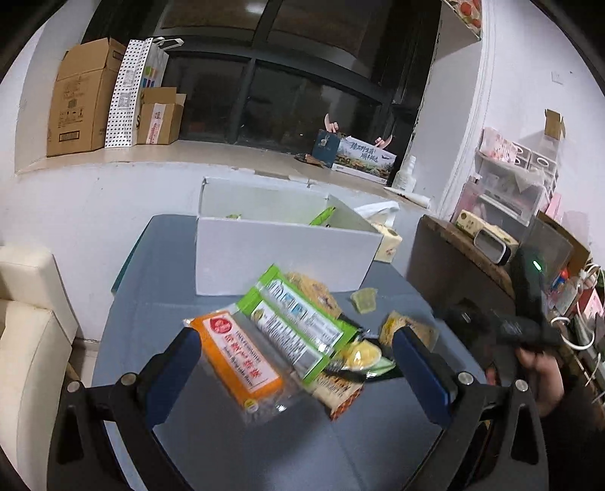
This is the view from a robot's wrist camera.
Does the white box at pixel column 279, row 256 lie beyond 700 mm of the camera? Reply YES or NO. NO
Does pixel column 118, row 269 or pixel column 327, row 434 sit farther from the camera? pixel column 118, row 269
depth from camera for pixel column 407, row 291 roughly 472 mm
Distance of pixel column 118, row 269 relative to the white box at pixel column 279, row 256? roughly 517 mm
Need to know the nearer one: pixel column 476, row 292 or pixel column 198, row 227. pixel column 198, row 227
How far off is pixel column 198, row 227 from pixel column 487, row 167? roughly 1077 mm
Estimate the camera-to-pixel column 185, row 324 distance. roughly 256 mm
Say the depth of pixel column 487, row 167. roughly 680 mm
